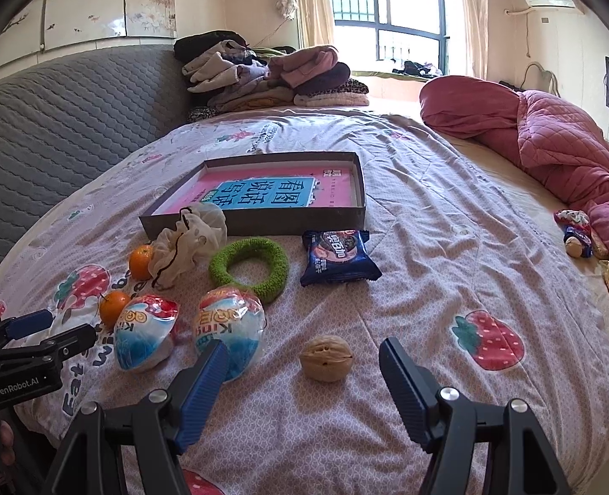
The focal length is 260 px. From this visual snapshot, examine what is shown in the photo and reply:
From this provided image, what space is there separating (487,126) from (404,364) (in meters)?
0.864

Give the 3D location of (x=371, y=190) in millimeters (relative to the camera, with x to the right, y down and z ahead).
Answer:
(101, -89, 384)

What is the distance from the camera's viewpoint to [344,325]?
19.3cm

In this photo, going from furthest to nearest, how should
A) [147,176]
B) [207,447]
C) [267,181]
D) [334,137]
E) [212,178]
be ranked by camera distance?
[334,137]
[147,176]
[212,178]
[267,181]
[207,447]

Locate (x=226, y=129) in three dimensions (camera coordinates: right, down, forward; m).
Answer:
(-0.258, -0.399, 0.781)

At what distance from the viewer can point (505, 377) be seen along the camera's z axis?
137 mm

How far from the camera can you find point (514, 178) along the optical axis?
47.2cm

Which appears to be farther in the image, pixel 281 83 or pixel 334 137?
pixel 281 83

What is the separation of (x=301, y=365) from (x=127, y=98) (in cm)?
125.5

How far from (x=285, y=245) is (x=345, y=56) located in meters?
3.206

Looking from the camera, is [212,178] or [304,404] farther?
[212,178]

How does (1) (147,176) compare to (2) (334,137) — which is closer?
(1) (147,176)

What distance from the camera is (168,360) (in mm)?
169

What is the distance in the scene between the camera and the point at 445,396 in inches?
2.52

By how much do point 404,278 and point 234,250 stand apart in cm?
16.1

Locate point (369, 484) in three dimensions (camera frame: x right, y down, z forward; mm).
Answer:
(38, 133, 98)

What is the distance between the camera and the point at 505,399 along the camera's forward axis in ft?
0.404

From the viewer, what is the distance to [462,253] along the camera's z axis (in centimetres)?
25.1

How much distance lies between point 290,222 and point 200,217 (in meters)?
0.097

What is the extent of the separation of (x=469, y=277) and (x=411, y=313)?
3.40 inches

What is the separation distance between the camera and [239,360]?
14.4cm

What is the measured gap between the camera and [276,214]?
0.282 meters

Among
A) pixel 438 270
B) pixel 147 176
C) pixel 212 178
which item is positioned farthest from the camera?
pixel 147 176
